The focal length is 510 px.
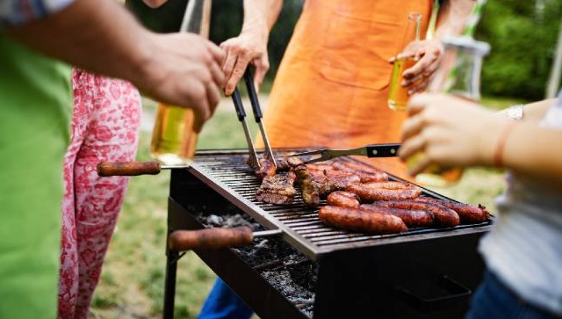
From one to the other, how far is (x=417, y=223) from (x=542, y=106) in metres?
0.62

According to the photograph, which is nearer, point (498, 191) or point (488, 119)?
point (488, 119)

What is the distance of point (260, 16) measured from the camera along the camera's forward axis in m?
3.00

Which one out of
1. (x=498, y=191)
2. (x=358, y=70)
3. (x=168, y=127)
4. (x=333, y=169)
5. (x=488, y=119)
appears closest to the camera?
(x=488, y=119)

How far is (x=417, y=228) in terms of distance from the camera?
2.01 meters

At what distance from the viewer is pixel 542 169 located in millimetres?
1017

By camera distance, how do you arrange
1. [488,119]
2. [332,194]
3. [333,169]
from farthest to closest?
[333,169] → [332,194] → [488,119]

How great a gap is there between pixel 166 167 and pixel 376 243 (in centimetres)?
110

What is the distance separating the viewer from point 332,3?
328 cm

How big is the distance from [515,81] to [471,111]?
20271mm

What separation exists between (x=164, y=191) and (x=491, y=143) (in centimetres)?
528

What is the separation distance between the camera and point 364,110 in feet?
10.9

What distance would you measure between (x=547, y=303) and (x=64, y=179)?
2.03 metres

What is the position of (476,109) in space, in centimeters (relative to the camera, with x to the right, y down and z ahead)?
(41, -11, 109)

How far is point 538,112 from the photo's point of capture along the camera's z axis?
162 centimetres

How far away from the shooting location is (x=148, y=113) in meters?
10.1

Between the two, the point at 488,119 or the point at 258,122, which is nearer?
the point at 488,119

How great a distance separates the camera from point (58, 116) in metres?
1.27

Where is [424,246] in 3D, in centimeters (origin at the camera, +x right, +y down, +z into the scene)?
(51, 31, 181)

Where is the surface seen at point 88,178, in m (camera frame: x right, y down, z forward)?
(-0.94, 0.09, 2.46)

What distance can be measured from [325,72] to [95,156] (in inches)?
61.9

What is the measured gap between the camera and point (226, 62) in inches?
102

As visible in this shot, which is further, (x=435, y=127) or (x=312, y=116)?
(x=312, y=116)
